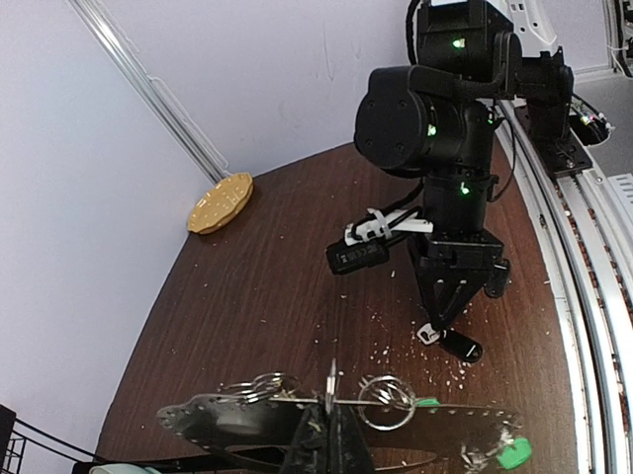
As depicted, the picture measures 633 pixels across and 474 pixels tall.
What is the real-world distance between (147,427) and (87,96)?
2.221 feet

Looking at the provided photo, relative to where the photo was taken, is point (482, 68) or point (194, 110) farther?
point (194, 110)

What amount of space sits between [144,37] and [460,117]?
758mm

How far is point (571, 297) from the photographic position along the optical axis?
0.888ft

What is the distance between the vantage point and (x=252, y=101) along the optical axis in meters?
0.705

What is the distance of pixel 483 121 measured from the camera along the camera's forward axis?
0.225 meters

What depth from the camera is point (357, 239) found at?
0.270 metres

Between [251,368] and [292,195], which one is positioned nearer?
[251,368]

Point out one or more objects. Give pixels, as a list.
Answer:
- keyring (263,381)

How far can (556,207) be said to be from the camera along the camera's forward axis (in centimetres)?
34.0

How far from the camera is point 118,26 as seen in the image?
567 mm

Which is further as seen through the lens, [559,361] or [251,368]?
[251,368]

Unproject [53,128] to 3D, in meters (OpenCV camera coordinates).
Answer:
(-0.545, -0.236, 0.483)

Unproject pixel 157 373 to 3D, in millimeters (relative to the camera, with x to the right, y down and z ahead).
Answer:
(-286, 216, 488)

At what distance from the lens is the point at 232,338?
1.512 ft

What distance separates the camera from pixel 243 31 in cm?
57.4

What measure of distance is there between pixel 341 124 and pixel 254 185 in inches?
9.68

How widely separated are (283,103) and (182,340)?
53.7 cm
